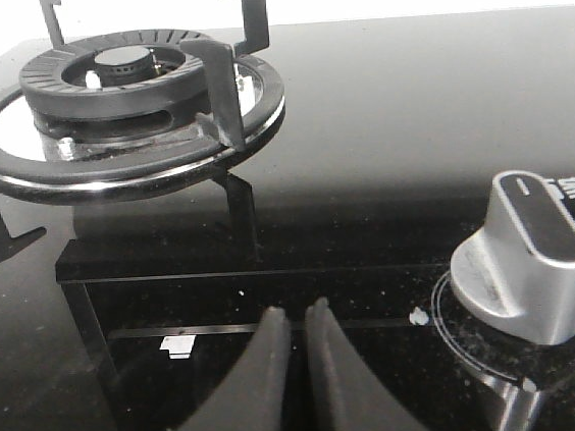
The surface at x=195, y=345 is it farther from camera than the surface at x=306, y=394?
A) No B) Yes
B)
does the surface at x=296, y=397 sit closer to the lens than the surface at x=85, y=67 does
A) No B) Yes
B)
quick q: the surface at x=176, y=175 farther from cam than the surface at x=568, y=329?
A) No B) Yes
B)
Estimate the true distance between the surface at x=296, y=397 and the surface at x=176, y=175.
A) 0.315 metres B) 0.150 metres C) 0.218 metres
B)
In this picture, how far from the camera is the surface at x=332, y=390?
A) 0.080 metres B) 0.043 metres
A)
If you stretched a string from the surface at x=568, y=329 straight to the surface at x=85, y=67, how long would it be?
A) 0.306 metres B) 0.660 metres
A)
